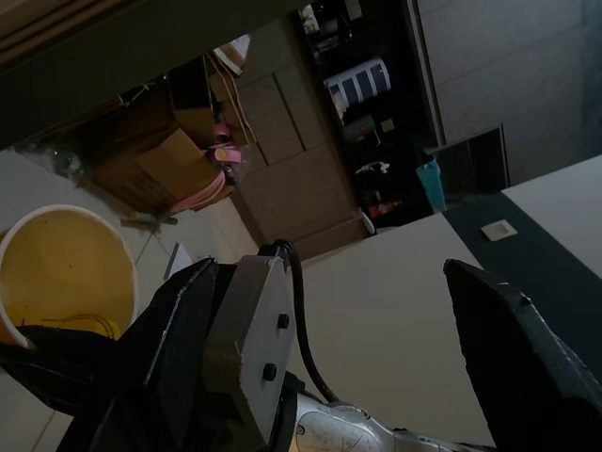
is the spot at pixel (35, 223) behind the spot at pixel (465, 296) depth-wise
Answer yes or no.
Yes
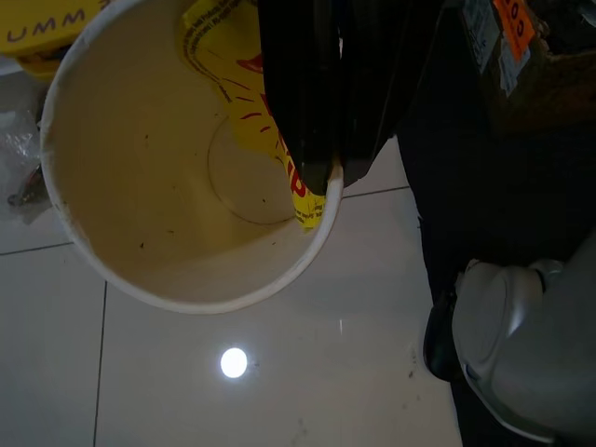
is the spot at pixel (181, 212) behind the spot at pixel (441, 347) depth-wise
Answer yes or no.
No
